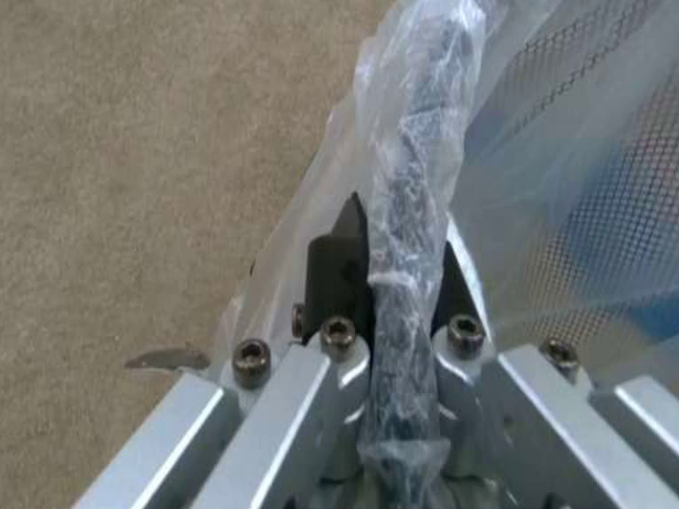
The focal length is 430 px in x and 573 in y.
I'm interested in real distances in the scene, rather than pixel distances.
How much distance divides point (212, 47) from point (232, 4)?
0.058m

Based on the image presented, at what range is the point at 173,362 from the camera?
0.369m

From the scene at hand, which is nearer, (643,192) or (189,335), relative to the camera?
(643,192)

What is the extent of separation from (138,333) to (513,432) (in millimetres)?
353

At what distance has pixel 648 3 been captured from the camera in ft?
0.476

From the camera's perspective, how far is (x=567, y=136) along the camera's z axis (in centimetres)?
18.8

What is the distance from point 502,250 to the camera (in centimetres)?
23.3

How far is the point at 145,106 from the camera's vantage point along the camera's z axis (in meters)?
0.435

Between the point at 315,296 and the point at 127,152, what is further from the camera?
the point at 127,152

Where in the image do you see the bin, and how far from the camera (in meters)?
[617, 178], 0.199 meters

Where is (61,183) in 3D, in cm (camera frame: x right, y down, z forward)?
(-25.6, -4.9, 39.0)

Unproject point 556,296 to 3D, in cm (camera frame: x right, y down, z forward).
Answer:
(11.9, 1.7, 23.8)

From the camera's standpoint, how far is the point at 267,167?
1.474 ft

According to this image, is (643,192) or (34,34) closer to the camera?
(643,192)

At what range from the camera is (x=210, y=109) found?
453mm

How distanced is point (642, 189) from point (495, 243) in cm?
6.7

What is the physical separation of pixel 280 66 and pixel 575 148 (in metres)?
0.371

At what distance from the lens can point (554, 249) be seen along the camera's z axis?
0.748 feet
